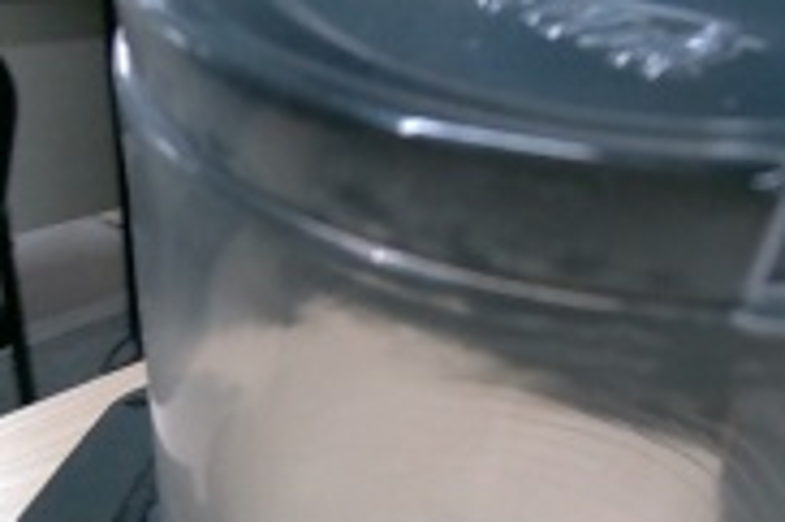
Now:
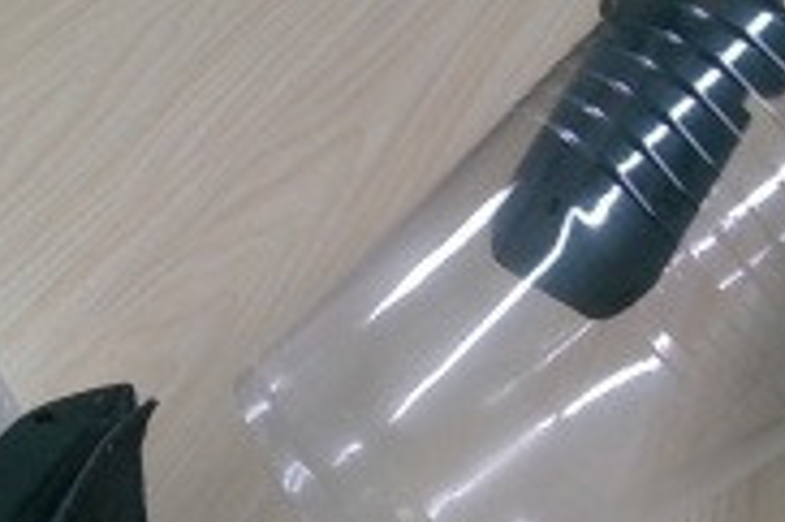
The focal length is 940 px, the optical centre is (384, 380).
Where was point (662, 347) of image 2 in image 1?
moved
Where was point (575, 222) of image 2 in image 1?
moved
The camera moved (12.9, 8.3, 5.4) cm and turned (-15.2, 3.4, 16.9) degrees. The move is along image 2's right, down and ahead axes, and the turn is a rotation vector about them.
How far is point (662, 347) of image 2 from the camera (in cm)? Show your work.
In image 1: it moved, so can't triangulate
Estimated depth ≈ 11.9 cm
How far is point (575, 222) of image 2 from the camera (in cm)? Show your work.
In image 1: it moved, so can't triangulate
Estimated depth ≈ 11.7 cm
